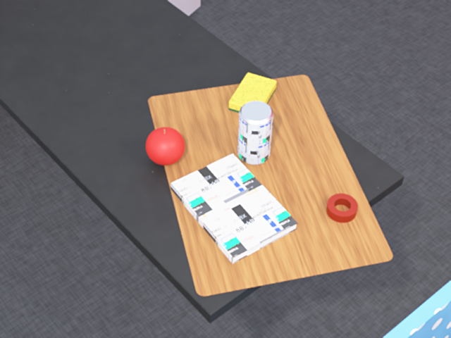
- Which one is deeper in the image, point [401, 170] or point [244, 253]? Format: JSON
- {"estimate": "point [401, 170]"}
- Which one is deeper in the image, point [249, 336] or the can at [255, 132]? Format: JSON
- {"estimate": "point [249, 336]"}
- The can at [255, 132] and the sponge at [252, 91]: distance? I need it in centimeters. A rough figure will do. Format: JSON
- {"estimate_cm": 21}
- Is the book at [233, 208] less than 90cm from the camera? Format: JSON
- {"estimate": false}
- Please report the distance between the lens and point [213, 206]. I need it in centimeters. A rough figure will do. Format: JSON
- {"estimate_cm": 148}
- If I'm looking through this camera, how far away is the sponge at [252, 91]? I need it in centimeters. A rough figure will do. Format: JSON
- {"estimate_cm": 170}
